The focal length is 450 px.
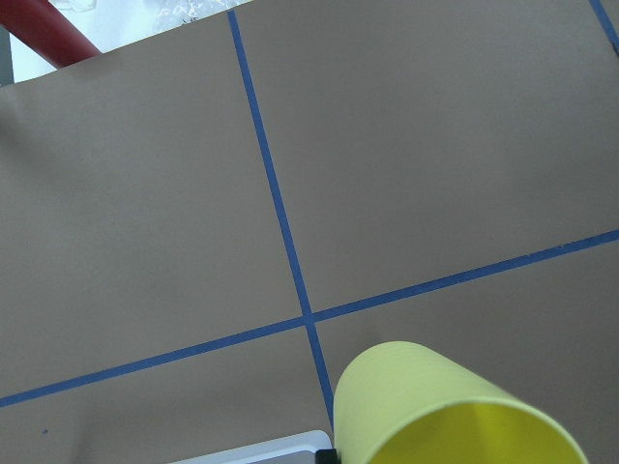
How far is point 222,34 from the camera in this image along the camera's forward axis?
0.566 metres

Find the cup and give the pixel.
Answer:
(456, 411)

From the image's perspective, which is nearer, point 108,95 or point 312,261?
point 312,261

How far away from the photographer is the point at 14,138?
23.08 inches

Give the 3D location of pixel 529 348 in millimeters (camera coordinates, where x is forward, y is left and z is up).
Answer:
(437, -213, -111)

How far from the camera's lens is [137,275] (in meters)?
0.520

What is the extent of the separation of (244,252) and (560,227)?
0.332 meters

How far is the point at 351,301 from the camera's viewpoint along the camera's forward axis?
474mm

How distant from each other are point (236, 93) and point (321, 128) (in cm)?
11.7

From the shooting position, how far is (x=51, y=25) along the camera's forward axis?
0.591m

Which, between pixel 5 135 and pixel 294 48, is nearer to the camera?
pixel 294 48

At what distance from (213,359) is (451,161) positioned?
1.095 ft

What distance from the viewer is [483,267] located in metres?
0.459

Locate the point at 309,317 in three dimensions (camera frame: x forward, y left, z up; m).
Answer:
(0.478, 0.001, -0.088)

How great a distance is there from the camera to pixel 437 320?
0.456 metres

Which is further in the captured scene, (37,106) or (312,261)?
(37,106)

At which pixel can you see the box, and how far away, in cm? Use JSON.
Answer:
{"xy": [280, 449], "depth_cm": 37.7}

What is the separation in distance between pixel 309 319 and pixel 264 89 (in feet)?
0.912

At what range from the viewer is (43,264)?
54.3cm
